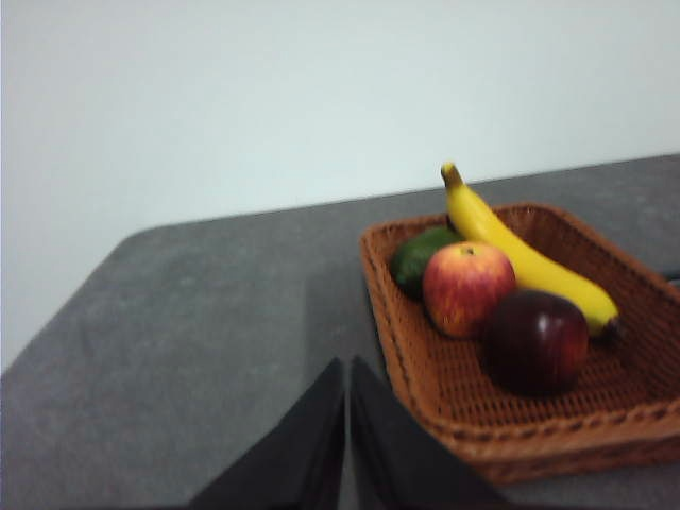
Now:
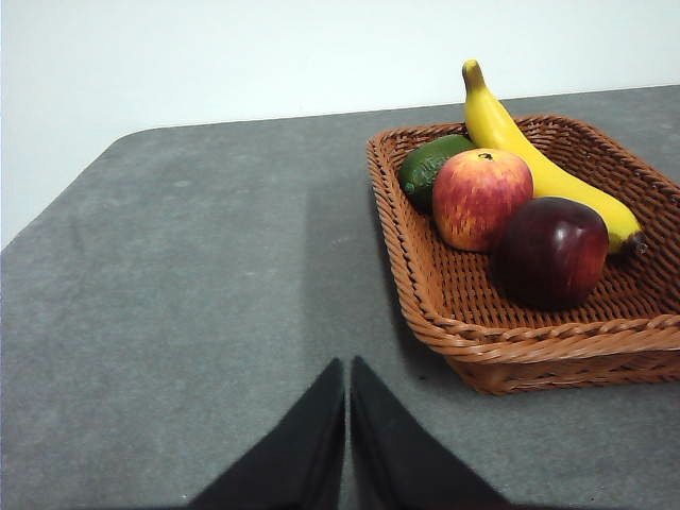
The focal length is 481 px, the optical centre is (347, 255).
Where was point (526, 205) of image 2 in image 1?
[509, 297]
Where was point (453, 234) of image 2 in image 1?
[444, 323]
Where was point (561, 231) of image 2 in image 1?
[542, 324]
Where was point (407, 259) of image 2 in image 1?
[400, 357]
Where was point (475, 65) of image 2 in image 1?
[452, 167]
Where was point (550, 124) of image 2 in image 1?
[528, 212]
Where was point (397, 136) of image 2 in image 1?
[387, 229]
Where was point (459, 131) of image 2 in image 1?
[443, 221]
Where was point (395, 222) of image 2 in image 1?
[388, 319]
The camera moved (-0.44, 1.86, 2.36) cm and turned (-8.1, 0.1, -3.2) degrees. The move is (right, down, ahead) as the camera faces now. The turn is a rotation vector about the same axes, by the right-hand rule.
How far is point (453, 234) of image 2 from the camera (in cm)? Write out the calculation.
In image 1: (444, 323)
Lens distortion: small
Without the rotation = (444, 323) rotated by (8.1, -0.1, 3.2) degrees = (440, 260)
Disparity in y = 260 - 234 = 26 px
Pixels from centre = 260 - 255 = 5 px
Depth = (focal length * move down - pixels from centre * move ahead) / disparity = (481 * 1.86 - 5 * 2.36) / 26 = (894.66 - 11.8) / 26 = 882.86 / 26 = 34.0 cm
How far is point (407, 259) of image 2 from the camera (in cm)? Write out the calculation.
In image 1: (400, 357)
Lens distortion: small
Without the rotation = (400, 357) rotated by (8.1, -0.1, 3.2) degrees = (394, 290)
Disparity in y = 290 - 259 = 31 px
Pixels from centre = 290 - 255 = 35 px
Depth = (focal length * move down - pixels from centre * move ahead) / disparity = (481 * 1.86 - 35 * 2.36) / 31 = (894.66 - 82.6) / 31 = 812.06 / 31 = 26.2 cm
